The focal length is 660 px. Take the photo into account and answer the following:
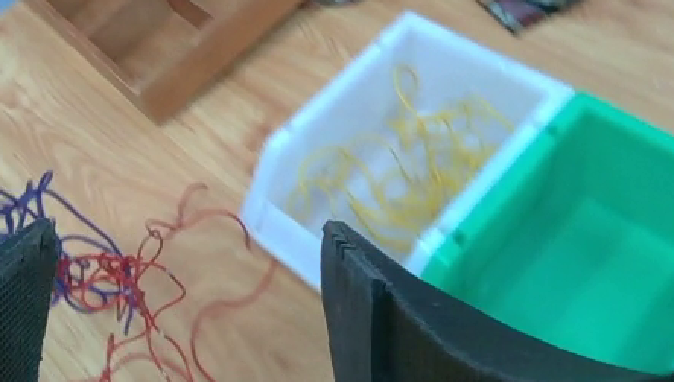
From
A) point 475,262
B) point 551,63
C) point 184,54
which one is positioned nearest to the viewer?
point 475,262

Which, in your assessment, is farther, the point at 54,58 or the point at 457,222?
the point at 54,58

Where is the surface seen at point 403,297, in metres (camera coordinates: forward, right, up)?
(0.101, 0.009, -0.016)

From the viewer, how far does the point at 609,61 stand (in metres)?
0.524

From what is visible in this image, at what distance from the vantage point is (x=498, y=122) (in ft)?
1.466

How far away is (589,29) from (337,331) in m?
0.477

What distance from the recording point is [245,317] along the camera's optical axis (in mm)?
429

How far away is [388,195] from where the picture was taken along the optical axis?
0.466m

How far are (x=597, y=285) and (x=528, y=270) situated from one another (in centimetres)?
3.8

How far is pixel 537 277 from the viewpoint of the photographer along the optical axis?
0.433m

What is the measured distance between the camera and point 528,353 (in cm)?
8.2

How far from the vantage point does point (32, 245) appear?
119mm

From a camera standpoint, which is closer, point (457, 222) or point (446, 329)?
point (446, 329)

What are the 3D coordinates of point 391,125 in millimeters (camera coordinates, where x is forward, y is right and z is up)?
(493, 38, 49)

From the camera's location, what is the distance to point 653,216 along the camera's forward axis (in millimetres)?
434

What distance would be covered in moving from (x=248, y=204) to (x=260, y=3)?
187 millimetres

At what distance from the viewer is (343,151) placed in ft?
1.544

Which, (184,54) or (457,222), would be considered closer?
(457,222)

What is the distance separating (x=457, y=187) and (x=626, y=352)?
13.3cm

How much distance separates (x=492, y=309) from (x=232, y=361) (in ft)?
0.532

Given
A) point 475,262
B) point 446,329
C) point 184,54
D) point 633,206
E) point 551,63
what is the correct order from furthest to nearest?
1. point 551,63
2. point 184,54
3. point 633,206
4. point 475,262
5. point 446,329

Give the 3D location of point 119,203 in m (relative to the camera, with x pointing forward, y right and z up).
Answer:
(0.480, -0.165, -0.010)

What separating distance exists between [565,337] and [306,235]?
16.0cm
